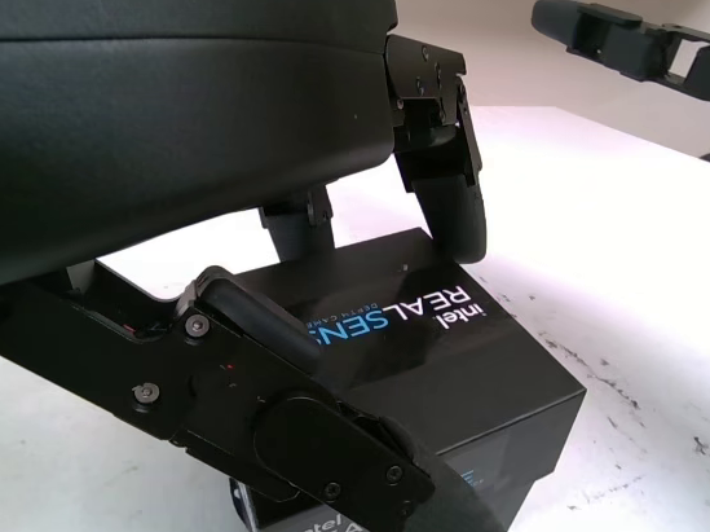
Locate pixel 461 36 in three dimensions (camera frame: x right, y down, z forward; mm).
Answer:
(133, -287, 636)

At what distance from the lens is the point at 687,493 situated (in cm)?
20.8

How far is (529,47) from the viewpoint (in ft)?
2.196

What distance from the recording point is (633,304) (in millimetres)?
315

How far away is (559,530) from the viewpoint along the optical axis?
189mm

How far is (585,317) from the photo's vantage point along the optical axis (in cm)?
30.3

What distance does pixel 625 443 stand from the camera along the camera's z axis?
0.741 ft

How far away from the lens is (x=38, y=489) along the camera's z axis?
0.602ft

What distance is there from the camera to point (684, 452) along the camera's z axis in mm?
224

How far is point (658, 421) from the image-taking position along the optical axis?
237mm

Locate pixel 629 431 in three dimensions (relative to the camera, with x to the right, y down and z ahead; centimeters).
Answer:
(12.5, 7.6, 23.2)

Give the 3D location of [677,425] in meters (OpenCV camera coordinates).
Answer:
(0.151, 0.074, 0.237)
